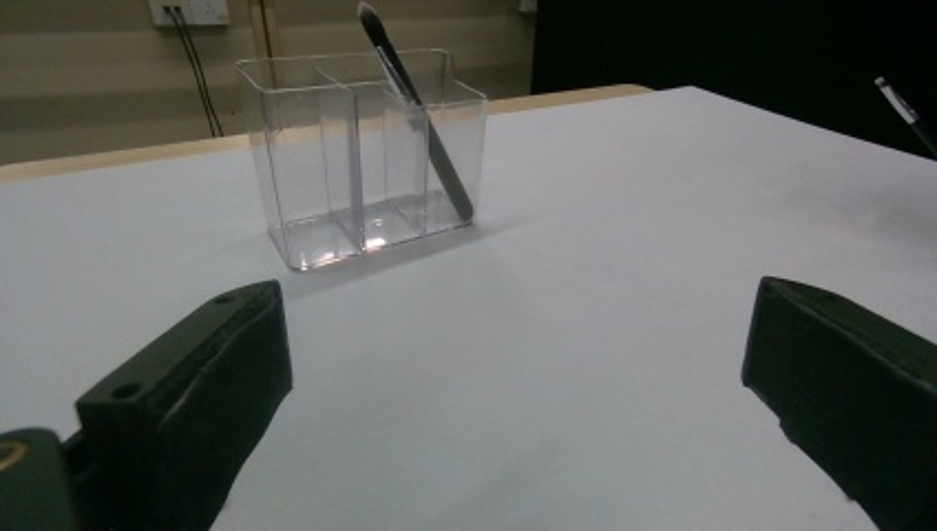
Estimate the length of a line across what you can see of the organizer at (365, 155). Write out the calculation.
Real size ≈ 11.4 cm
Edge pixels: (356, 54), (385, 247)
Apparent size = √((385 - 356)² + (247 - 54)²) = 195 px
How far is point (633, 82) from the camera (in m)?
1.419
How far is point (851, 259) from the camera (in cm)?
32.6
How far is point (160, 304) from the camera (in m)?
0.243
